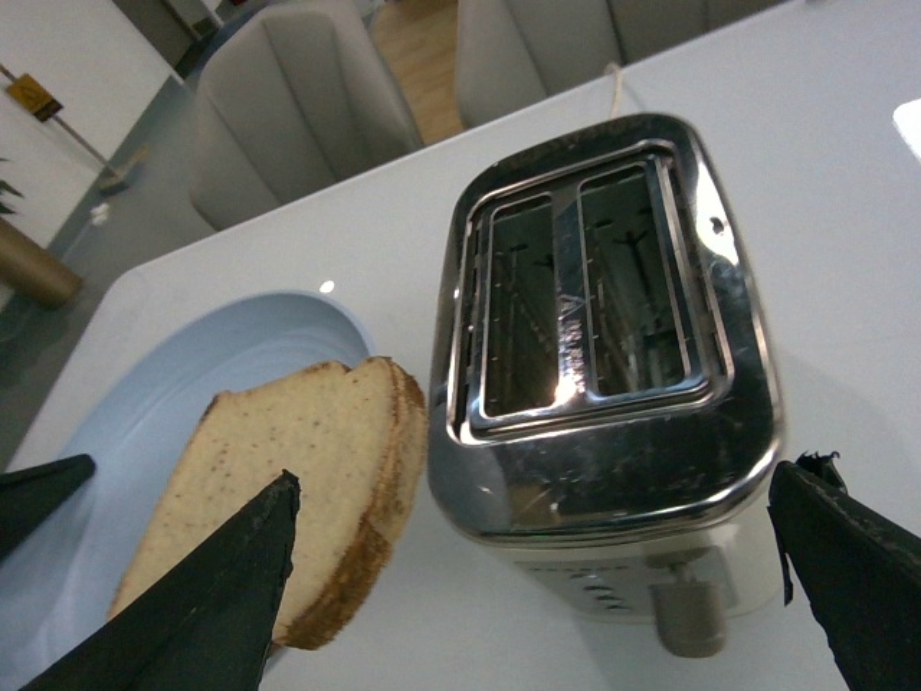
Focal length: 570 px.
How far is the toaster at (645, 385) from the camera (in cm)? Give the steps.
Actual size ≈ 15.0 cm
Edge pixels: (430, 385), (777, 385)
Size in pixels = 777 - 430 = 347 px
Distance from the camera = focal length · actual size / size in pixels = 570 · 15.0 / 347 = 24.6 cm
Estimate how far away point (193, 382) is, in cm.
30.8
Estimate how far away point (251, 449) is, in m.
0.222
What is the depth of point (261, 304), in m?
0.289
